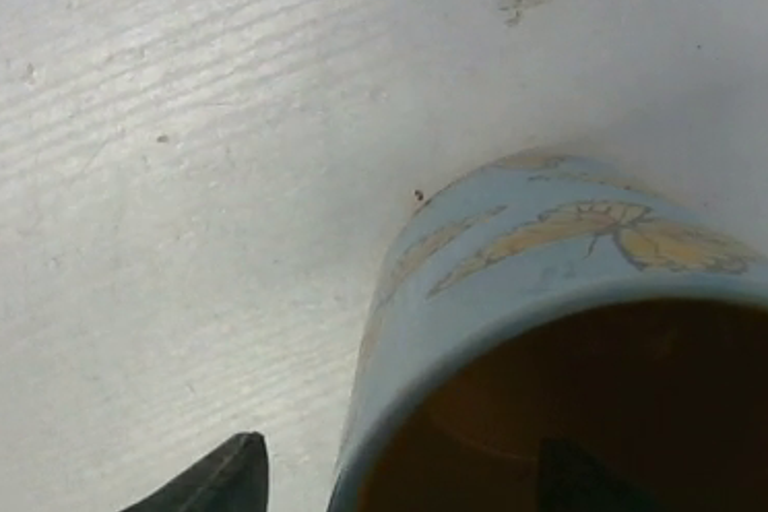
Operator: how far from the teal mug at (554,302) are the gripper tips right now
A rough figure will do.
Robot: Something like 0.06 m.
